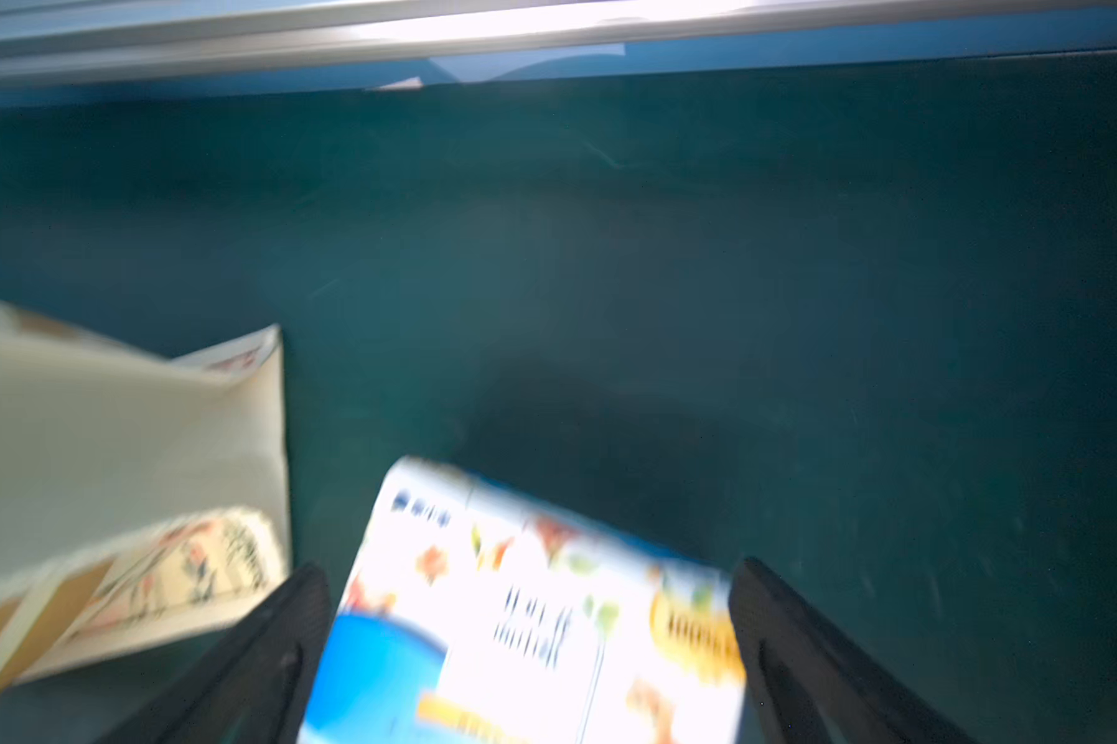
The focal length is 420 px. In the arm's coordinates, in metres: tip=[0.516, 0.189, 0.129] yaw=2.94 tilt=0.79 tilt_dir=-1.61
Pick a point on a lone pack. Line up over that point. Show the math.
Lone pack: pixel (523, 614)
Where the gripper would land: (544, 563)
Offset right in the image ≈ -0.007 m
Offset up in the image ≈ -0.015 m
Image right, in the arm's axes = (cos(yaw), sin(yaw)) = (cos(2.94), sin(2.94)) = (-0.980, 0.200)
Image up, in the arm's axes = (-sin(yaw), cos(yaw)) = (-0.200, -0.980)
Move = offset right × image right + offset up × image up = -0.007 × (-0.980, 0.200) + (-0.015) × (-0.200, -0.980) = (0.010, 0.013) m
New position = tip + move = (0.516, 0.189) + (0.010, 0.013) = (0.526, 0.202) m
Length of the move = √(0.010² + 0.013²) = 0.016 m
Lined up to begin with (within 0.02 m)? 0.016 < 0.02, so yes
